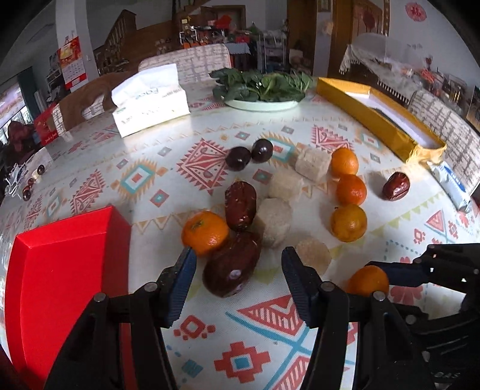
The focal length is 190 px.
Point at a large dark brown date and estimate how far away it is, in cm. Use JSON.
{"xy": [229, 268], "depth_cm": 10.5}
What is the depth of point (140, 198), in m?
0.187
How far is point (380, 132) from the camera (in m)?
0.245
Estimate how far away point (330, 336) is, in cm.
4.7
